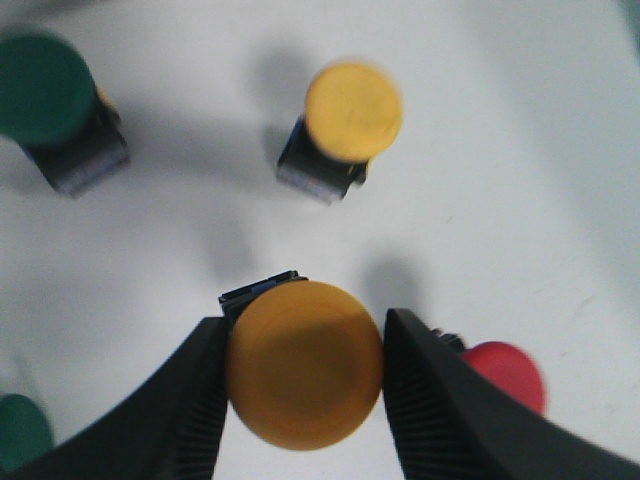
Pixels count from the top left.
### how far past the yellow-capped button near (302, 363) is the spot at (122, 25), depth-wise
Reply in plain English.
In this image, the spot at (122, 25) is behind the yellow-capped button near (302, 363) by roughly 157 millimeters.

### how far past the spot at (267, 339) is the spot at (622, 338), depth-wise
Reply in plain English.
In this image, the spot at (622, 338) is behind the spot at (267, 339) by roughly 187 millimeters.

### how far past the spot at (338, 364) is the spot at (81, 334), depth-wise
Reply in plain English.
In this image, the spot at (81, 334) is behind the spot at (338, 364) by roughly 128 millimeters.

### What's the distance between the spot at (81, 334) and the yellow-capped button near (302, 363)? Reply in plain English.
The distance separating the spot at (81, 334) and the yellow-capped button near (302, 363) is roughly 172 millimeters.

